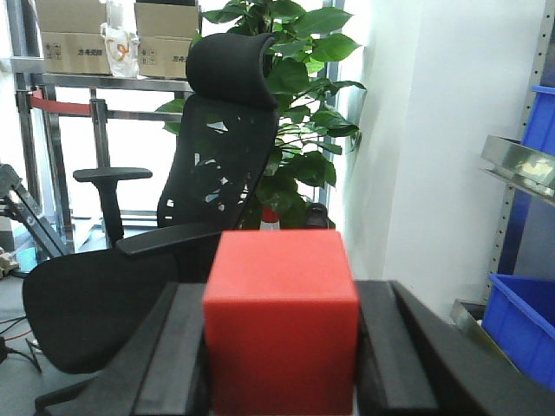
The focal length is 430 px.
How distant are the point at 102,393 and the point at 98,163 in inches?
72.36

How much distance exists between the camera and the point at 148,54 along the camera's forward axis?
1.726 m

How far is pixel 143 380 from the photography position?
71 mm

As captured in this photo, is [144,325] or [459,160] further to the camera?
[459,160]

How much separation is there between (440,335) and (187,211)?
1.293m

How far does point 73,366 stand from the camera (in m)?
0.903

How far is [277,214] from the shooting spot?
1642 mm

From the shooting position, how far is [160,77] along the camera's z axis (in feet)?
5.834

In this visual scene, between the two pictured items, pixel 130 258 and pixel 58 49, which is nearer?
pixel 130 258

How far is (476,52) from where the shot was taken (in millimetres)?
1245

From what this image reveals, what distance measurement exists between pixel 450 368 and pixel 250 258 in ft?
0.142

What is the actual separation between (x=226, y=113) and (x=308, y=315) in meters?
1.207

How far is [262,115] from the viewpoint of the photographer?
1134 millimetres

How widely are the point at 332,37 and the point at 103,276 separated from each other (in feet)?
4.293

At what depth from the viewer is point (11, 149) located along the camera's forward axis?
6.824 feet

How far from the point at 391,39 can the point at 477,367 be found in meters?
1.555

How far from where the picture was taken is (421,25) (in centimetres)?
124.2

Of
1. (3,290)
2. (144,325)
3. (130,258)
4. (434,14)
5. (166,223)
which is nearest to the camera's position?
(144,325)

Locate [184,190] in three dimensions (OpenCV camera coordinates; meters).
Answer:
(-0.297, -0.010, 1.350)

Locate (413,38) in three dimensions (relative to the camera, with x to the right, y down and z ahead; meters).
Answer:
(0.403, -0.464, 1.290)

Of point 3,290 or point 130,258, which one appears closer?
point 130,258

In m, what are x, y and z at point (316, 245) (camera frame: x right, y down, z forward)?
(0.009, 0.012, 0.097)

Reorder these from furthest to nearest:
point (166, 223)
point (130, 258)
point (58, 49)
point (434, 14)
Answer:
point (58, 49) > point (166, 223) > point (434, 14) > point (130, 258)
